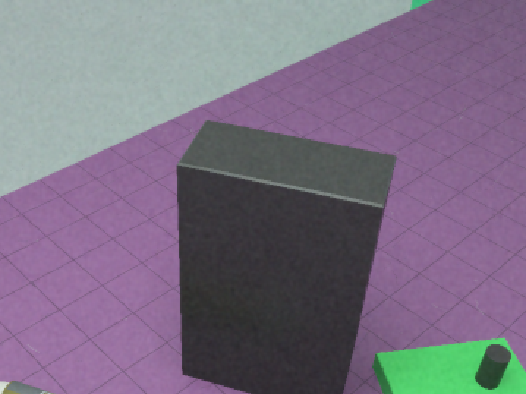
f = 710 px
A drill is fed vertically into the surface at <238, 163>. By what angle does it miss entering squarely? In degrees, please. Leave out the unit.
0
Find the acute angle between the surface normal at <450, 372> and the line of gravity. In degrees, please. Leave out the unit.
0
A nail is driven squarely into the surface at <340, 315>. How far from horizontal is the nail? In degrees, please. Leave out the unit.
0
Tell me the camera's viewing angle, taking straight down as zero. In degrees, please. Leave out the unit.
53
